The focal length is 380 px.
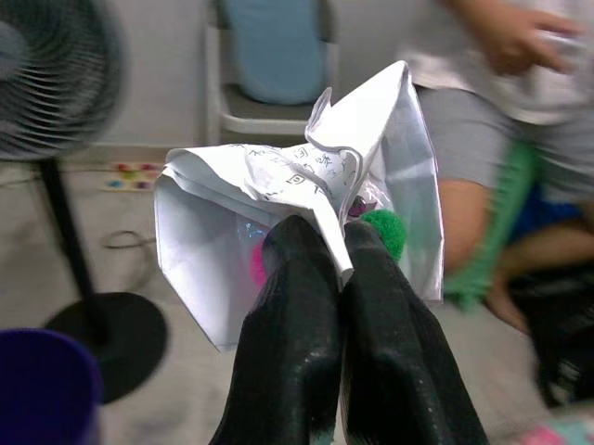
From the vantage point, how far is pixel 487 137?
0.637 meters

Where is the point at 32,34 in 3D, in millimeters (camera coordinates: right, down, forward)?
(-296, -214, 430)

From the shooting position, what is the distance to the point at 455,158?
2.046 feet

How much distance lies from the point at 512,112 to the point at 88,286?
2.903ft

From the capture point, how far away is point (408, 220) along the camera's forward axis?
13.1 cm

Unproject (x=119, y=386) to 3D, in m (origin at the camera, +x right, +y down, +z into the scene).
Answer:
(-0.376, 0.352, 0.821)

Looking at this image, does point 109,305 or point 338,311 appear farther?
point 109,305

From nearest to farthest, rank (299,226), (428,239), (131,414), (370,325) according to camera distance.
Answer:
(370,325)
(299,226)
(428,239)
(131,414)

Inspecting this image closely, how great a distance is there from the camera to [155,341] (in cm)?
89.6

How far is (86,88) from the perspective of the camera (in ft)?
1.550

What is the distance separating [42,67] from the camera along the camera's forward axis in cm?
44.6

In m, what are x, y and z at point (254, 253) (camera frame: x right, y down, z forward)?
(-0.012, 0.009, 0.114)

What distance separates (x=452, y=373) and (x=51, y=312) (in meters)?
1.074

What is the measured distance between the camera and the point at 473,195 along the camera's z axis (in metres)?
0.601

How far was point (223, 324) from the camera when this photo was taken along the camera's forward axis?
11.1 cm

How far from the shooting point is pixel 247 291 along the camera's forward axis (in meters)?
0.114

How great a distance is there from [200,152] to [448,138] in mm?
626

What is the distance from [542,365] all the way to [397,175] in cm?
107.1

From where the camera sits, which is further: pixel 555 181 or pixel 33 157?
pixel 555 181

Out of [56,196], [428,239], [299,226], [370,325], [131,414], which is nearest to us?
[370,325]

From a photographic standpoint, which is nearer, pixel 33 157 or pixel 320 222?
pixel 320 222

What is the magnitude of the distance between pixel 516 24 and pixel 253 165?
631 mm

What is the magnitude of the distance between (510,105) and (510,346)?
65.7 cm
